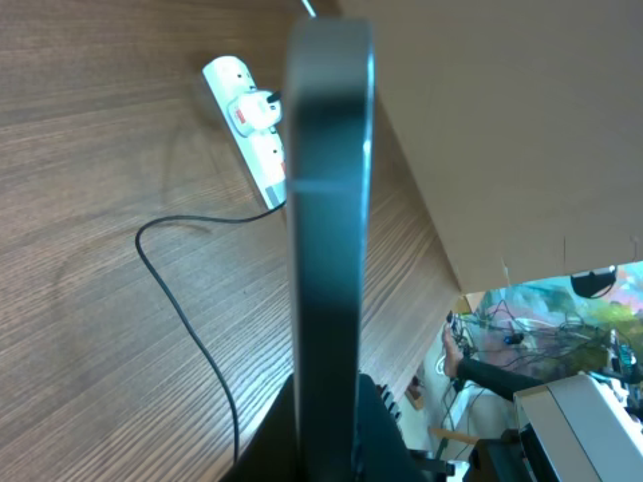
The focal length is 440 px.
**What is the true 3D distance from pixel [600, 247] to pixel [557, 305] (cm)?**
167.8 cm

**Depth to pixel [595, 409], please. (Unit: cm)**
11.9 cm

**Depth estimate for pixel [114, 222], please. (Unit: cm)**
43.2 cm

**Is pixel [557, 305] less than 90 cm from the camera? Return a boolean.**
False

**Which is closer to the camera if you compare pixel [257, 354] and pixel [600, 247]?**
Pixel [257, 354]

